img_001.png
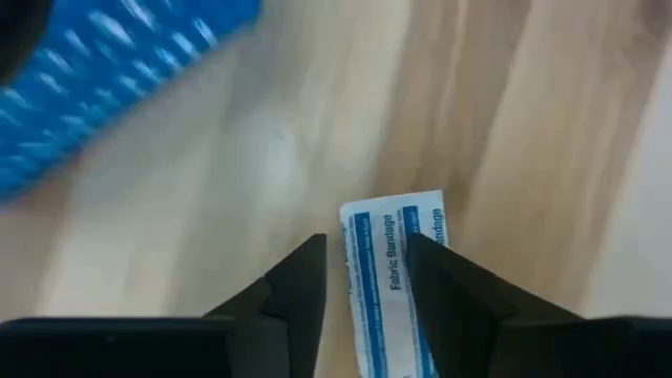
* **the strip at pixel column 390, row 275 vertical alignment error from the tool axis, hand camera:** 0.9 cm down
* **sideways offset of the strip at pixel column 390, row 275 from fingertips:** 0.7 cm to the right
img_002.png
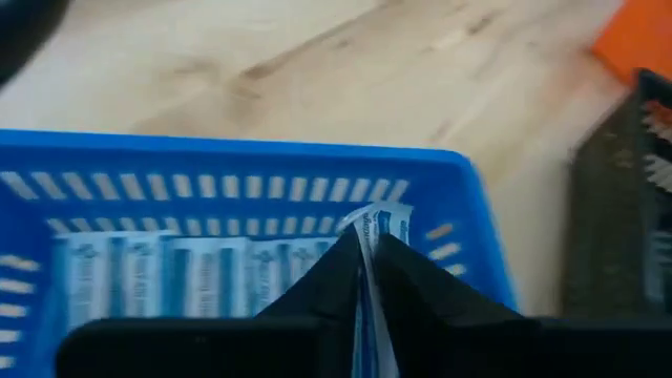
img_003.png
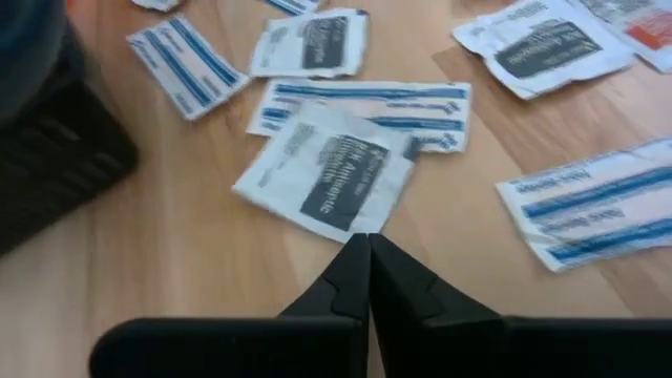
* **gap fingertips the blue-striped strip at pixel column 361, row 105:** 6.9 cm
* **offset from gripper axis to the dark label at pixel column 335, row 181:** 1.1 cm to the left, 1.4 cm up
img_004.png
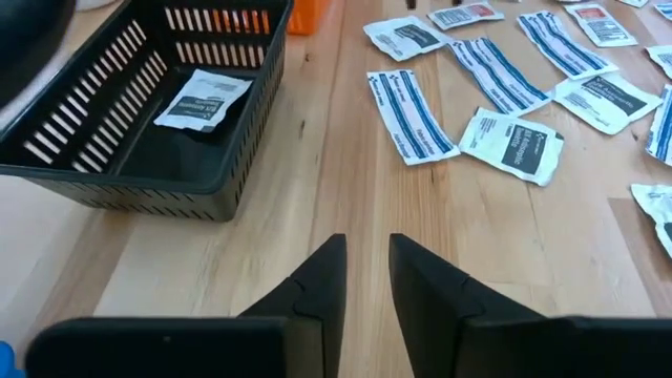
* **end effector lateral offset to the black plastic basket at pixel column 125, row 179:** 9.7 cm to the left
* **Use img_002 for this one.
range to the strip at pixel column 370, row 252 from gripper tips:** 0.6 cm
